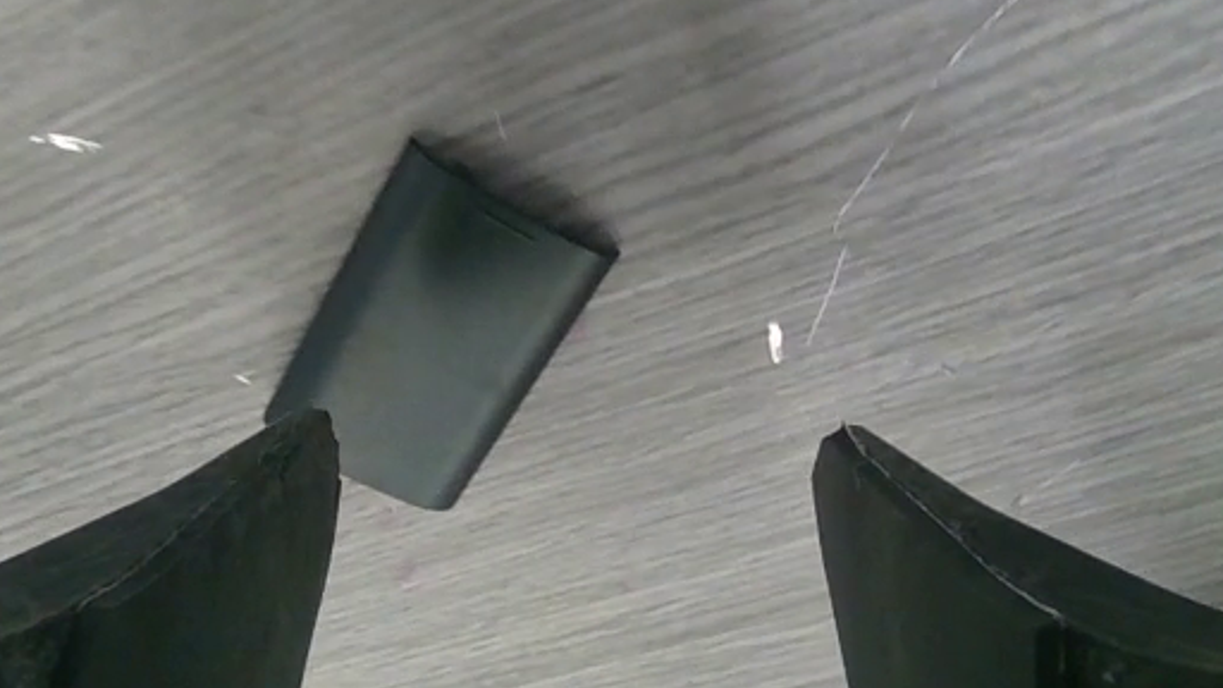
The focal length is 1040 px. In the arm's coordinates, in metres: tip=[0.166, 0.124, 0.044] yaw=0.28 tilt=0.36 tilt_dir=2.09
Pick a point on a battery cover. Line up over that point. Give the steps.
Battery cover: at (443, 326)
Going straight down, the gripper lands at: (598, 313)
Offset right in the image ≈ -0.027 m
Offset up in the image ≈ -0.002 m
Image right, in the arm's axes = (cos(yaw), sin(yaw)) = (cos(0.28), sin(0.28)) = (0.961, 0.276)
Image up, in the arm's axes = (-sin(yaw), cos(yaw)) = (-0.276, 0.961)
Move = offset right · image right + offset up · image up = -0.027 · (0.961, 0.276) + (-0.002) · (-0.276, 0.961) = (-0.025, -0.009) m
Goal = tip + move = (0.166, 0.124) + (-0.025, -0.009) = (0.141, 0.115) m
Distance to move = √((-0.025)² + (-0.009)²) = 0.027 m
Lined up already (within 0.02 m)? 0.027 ≥ 0.02, so no
